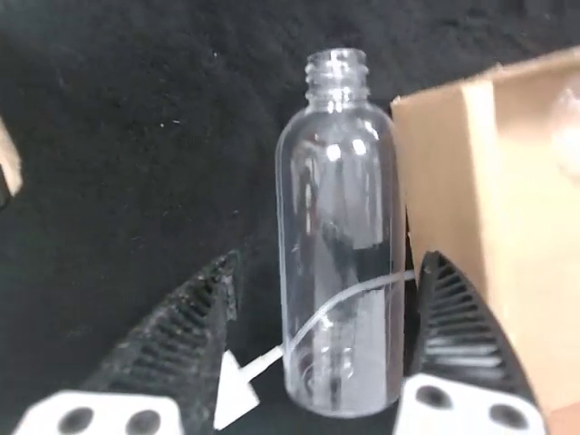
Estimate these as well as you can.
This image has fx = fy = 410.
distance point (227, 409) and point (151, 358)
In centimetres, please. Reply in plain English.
It's about 7.1 centimetres.
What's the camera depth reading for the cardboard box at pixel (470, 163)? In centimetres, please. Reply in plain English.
Its depth is about 11.0 centimetres.
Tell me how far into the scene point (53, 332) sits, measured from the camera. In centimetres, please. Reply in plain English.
15.4 centimetres.
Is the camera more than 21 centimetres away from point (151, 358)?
no
